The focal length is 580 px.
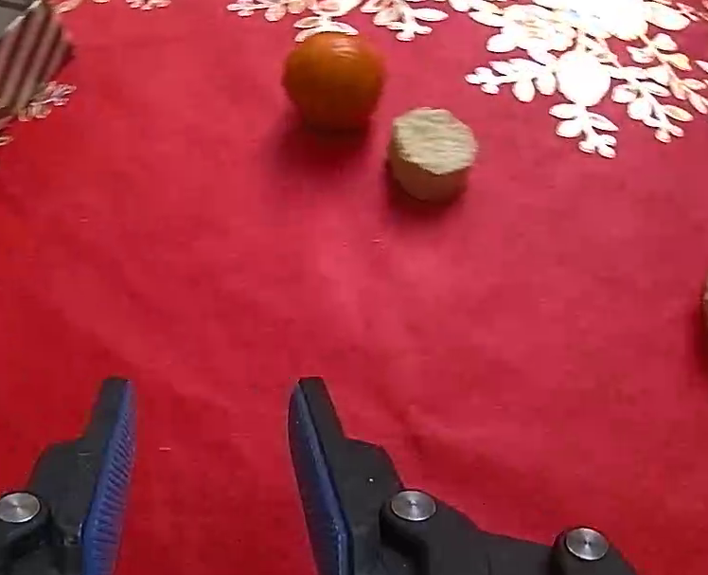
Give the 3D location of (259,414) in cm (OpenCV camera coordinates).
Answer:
(-2.5, 3.6, 16.0)

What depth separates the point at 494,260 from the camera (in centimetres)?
17.7

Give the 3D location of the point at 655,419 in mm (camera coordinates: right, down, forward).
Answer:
(91, 39, 154)

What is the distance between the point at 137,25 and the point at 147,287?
0.439 feet

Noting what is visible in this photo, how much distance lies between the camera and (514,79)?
205 mm

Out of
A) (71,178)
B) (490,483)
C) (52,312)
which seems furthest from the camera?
(71,178)

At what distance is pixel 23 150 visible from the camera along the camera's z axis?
0.669ft

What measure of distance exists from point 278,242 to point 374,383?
2.12 inches

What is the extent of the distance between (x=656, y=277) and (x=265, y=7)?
0.19 metres

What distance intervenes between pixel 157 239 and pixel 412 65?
11.4 cm

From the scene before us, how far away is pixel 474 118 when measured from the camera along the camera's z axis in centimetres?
19.9

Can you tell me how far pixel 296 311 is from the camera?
0.17 m

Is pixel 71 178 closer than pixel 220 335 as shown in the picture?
No

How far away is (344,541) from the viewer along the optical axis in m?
0.08

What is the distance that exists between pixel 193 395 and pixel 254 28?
5.97 inches

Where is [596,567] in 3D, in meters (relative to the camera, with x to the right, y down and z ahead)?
(0.037, 0.039, 0.072)

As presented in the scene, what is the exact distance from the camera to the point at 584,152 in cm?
19.1

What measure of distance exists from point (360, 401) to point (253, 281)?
49 mm

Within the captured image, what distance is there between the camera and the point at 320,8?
226mm

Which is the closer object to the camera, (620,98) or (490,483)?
(490,483)

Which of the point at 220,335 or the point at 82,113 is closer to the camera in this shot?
the point at 220,335

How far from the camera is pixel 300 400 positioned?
11.4 cm

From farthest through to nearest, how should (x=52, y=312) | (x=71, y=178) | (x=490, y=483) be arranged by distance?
(x=71, y=178) → (x=52, y=312) → (x=490, y=483)
